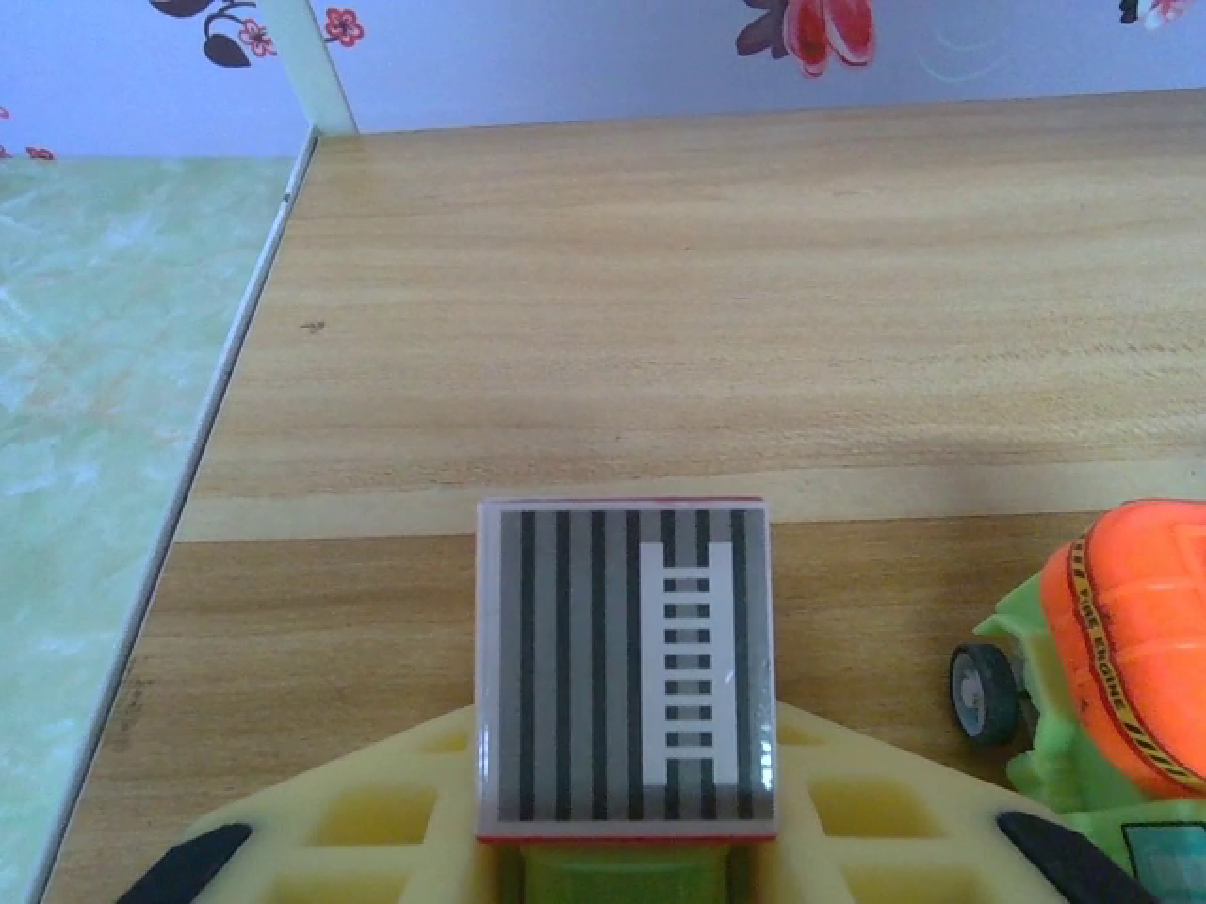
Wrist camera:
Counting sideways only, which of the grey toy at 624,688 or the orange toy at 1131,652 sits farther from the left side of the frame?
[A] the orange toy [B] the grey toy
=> A
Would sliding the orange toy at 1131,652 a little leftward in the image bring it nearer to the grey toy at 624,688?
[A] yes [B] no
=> A
